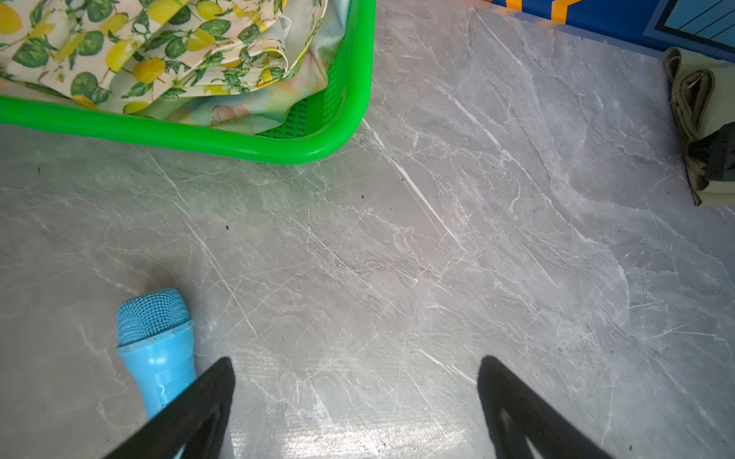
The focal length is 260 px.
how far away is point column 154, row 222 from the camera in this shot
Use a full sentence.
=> The camera sees point column 154, row 222 at a depth of 237 millimetres.
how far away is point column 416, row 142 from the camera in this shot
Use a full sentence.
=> The camera sees point column 416, row 142 at a depth of 307 millimetres.
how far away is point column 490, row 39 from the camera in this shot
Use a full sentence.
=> The camera sees point column 490, row 39 at a depth of 355 millimetres.
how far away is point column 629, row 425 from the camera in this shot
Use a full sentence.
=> The camera sees point column 629, row 425 at a depth of 308 millimetres.
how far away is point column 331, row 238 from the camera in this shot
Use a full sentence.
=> The camera sees point column 331, row 238 at a depth of 269 millimetres.
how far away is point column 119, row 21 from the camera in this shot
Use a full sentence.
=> The camera sees point column 119, row 21 at a depth of 177 millimetres.
